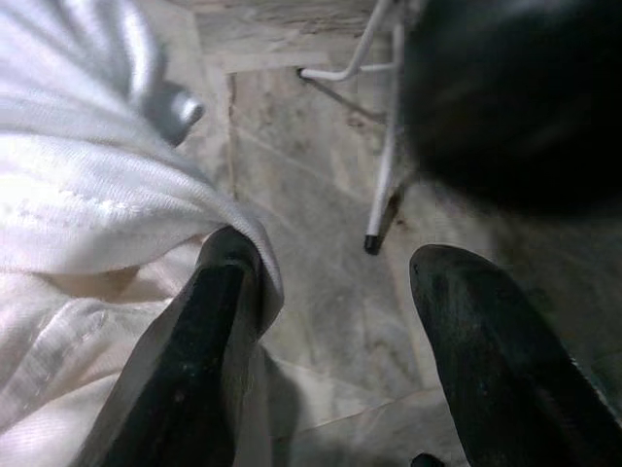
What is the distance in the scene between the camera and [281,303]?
0.318ft

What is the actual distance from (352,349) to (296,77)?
749 millimetres

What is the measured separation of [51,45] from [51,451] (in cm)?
11.5

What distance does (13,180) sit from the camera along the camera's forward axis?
80 mm

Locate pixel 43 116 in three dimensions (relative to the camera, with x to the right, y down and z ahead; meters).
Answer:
(-0.064, -0.028, 0.093)

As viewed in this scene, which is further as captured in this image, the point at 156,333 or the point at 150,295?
the point at 150,295

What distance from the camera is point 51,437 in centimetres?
6.9

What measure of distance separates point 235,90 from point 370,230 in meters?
0.545

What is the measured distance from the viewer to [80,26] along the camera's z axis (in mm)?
137

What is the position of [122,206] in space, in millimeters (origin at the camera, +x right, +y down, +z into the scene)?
(-41, -6, 84)

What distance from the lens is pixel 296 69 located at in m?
1.104

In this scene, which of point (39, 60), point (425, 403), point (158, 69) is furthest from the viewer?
point (425, 403)

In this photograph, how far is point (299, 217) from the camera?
0.835 m

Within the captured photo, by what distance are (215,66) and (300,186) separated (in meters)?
0.481

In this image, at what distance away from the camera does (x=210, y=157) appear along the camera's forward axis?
907 millimetres

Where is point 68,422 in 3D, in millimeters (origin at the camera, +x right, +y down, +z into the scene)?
(-45, 34, 72)

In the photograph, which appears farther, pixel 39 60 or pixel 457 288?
pixel 39 60

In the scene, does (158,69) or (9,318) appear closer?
(9,318)

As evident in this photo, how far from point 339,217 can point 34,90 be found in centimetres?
75.0

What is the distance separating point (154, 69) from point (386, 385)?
63.8 centimetres

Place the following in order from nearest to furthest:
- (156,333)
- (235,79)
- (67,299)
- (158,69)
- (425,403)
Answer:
1. (156,333)
2. (67,299)
3. (158,69)
4. (425,403)
5. (235,79)

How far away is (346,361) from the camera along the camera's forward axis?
27.19 inches

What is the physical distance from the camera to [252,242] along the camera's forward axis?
0.090m
